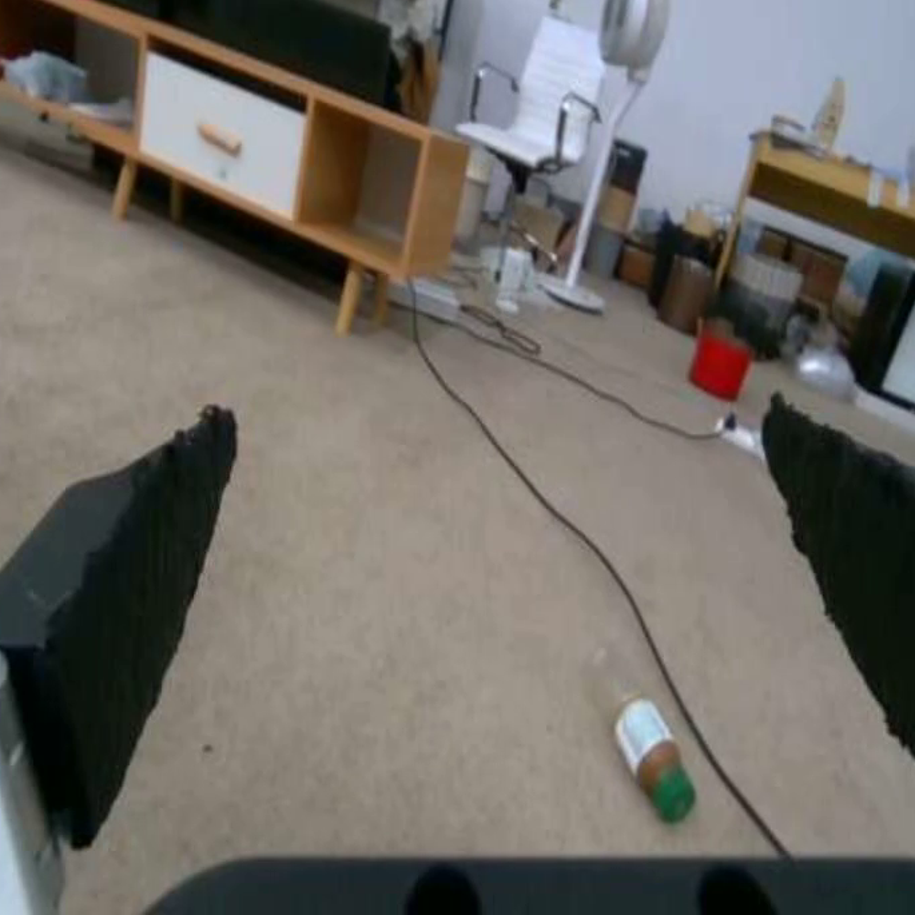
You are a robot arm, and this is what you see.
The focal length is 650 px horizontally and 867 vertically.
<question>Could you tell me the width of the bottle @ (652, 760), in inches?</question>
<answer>1.9 in or so.</answer>
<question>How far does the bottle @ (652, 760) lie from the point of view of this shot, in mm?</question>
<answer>609 mm, roughly.</answer>
